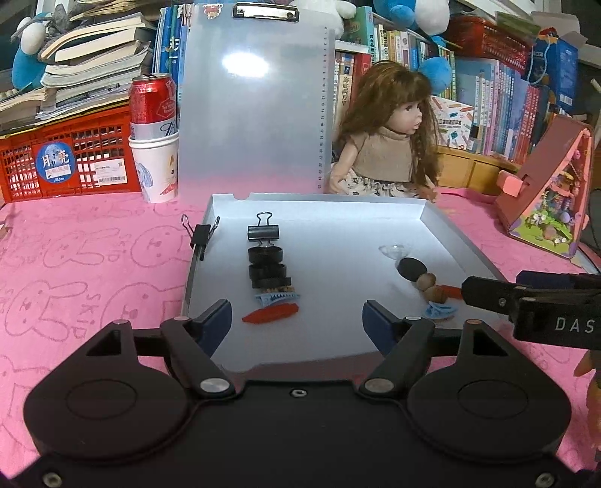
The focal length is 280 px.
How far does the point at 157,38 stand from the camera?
0.30 metres

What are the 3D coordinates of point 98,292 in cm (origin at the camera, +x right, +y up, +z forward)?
(-18.9, -5.4, 21.2)

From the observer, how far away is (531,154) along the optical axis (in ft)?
1.24

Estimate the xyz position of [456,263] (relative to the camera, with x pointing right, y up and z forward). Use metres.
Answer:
(0.194, -0.033, 0.304)

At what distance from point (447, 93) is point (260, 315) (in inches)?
22.43

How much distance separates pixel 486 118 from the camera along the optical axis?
461 mm

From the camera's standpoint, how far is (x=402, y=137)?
37.6 cm

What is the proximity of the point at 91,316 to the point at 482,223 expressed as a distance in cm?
56.1

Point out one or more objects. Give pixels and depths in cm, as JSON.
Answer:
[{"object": "red crate", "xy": [64, 158], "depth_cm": 34.1}, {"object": "blue toothed hair clip", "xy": [277, 298], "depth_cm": 22.2}, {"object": "black binder clip", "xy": [264, 232], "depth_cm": 29.0}, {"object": "white tray", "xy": [338, 210], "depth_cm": 35.4}, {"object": "pink rabbit-print cloth", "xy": [94, 270], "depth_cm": 23.4}, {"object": "translucent clipboard", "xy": [255, 113], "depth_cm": 36.4}]

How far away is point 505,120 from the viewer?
490 millimetres

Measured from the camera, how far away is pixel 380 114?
0.35 meters

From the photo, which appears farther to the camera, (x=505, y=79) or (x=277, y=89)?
(x=505, y=79)

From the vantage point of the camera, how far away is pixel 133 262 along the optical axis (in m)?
0.26

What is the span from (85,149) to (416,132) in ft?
1.74

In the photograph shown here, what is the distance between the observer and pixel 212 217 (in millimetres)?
311

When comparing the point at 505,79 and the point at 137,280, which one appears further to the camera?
the point at 505,79

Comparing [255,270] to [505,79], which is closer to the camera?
[255,270]

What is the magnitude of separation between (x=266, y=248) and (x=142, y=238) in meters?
0.15
